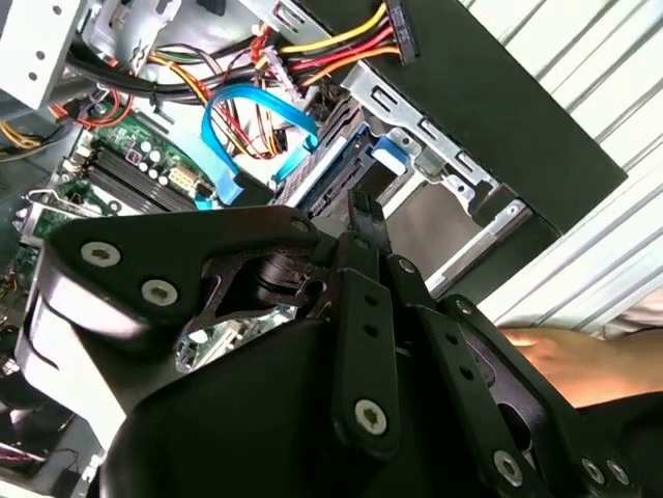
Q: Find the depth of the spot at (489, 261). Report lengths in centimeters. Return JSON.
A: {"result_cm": 19.6}
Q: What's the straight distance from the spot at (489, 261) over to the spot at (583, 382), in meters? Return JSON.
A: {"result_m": 0.317}
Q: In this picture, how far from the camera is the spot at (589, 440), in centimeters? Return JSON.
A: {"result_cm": 8.9}
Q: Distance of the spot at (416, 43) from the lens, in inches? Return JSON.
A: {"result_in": 5.9}
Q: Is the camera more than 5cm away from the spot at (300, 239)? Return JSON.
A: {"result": true}
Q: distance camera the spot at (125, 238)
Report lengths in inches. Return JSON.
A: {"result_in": 3.1}
